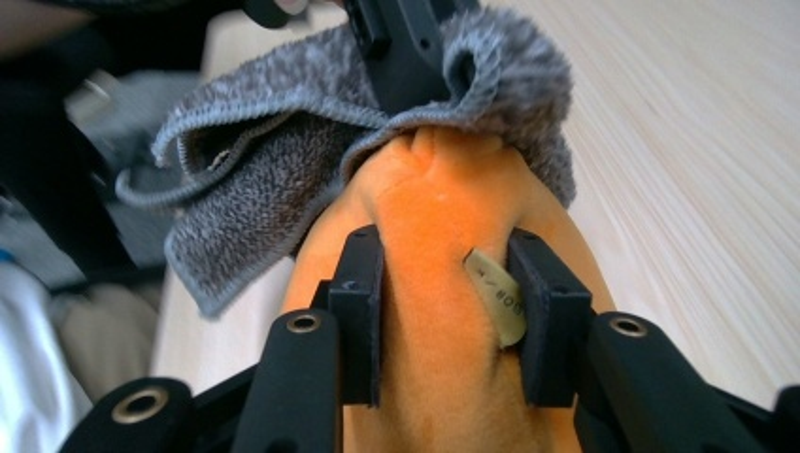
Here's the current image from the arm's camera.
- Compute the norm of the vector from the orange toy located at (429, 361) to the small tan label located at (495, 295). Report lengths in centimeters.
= 1.8
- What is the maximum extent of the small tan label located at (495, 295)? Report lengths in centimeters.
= 1.8
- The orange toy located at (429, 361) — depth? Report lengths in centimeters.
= 7.6
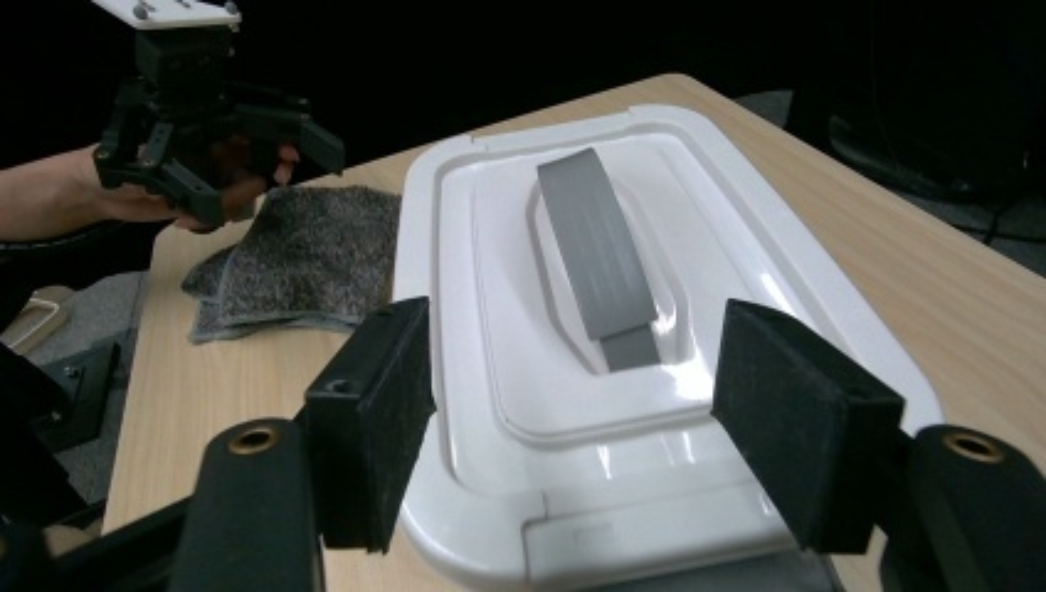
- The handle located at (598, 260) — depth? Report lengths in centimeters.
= 18.4
